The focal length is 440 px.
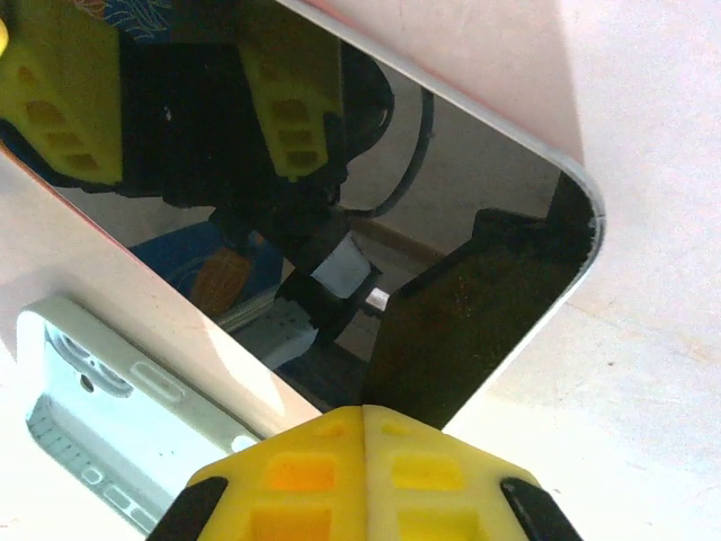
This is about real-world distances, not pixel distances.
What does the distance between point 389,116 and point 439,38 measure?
16 mm

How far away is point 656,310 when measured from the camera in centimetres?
7.9

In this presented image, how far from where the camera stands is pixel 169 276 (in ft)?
0.409

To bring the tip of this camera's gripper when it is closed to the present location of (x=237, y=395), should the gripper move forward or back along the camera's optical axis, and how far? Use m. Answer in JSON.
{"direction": "forward", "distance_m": 0.036}

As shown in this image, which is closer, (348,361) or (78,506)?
(348,361)

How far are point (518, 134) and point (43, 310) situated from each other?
0.479 feet

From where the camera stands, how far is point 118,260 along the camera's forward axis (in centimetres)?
13.2

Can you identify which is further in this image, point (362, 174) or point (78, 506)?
point (78, 506)

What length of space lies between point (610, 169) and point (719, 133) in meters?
0.015

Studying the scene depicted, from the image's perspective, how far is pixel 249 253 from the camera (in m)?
0.108

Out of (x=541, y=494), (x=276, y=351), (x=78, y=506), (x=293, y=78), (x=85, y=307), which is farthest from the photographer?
(x=78, y=506)

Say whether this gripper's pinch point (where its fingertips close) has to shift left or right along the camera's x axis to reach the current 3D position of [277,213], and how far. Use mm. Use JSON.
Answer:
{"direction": "left", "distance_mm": 20}

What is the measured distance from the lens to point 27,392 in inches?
6.55

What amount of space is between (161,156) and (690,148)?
0.359ft

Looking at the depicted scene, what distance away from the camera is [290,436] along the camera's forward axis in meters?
0.077

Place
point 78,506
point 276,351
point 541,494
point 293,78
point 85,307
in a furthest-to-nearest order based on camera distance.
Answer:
point 78,506 → point 85,307 → point 276,351 → point 293,78 → point 541,494

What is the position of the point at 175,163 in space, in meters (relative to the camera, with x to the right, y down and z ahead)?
(-0.045, -0.026, 0.109)

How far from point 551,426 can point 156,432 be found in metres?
0.124

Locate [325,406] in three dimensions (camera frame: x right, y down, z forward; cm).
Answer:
(-0.8, 3.4, 11.2)

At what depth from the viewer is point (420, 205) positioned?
3.40 inches

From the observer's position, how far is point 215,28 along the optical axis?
91 mm

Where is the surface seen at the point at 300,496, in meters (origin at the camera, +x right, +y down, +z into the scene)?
(-0.008, 0.031, 0.061)

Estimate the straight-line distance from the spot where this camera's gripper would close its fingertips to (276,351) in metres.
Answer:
0.034

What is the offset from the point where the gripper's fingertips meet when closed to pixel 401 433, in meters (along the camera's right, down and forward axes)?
(0.006, -0.005, -0.015)

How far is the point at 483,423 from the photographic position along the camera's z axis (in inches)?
3.96

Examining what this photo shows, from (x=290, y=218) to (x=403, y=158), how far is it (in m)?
0.030

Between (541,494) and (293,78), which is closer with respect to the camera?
(541,494)
